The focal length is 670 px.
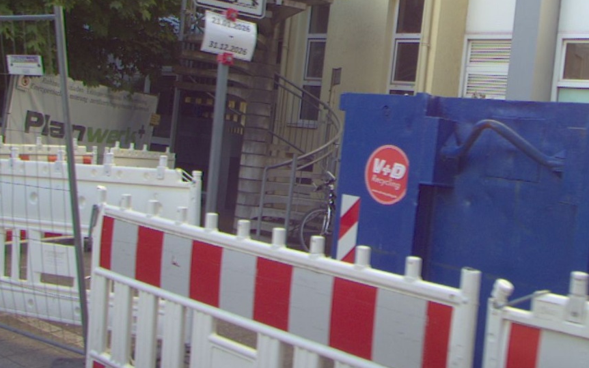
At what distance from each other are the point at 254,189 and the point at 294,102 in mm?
3034

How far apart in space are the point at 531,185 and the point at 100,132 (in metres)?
7.67

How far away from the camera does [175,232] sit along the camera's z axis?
406 centimetres

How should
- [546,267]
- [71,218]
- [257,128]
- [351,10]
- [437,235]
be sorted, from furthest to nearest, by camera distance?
[351,10] > [257,128] > [71,218] > [437,235] > [546,267]

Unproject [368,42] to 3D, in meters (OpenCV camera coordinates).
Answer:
(1.24, -2.28, 11.15)

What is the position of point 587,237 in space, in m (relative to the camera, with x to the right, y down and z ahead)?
(1.30, 0.23, 2.87)

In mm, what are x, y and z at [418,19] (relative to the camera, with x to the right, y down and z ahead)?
(2394, -3051, 12708)

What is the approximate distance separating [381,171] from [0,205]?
2.57 m

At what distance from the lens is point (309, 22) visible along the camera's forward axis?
12.3 m

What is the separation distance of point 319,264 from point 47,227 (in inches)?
180

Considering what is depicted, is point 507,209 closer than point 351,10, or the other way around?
point 507,209

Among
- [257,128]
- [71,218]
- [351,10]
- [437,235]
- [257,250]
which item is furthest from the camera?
[351,10]

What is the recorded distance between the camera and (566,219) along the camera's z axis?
3.14 m

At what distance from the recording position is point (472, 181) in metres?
3.52

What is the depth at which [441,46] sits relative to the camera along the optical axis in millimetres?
10454

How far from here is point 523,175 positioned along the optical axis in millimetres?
3279

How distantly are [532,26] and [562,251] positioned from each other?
717 centimetres

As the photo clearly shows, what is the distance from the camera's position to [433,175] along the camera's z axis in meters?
3.48

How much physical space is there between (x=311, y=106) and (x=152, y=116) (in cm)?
304

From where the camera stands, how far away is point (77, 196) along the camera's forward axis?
12.8ft

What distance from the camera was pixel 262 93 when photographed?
9.59m

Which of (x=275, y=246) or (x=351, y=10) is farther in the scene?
(x=351, y=10)

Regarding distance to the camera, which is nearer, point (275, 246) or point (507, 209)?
point (507, 209)
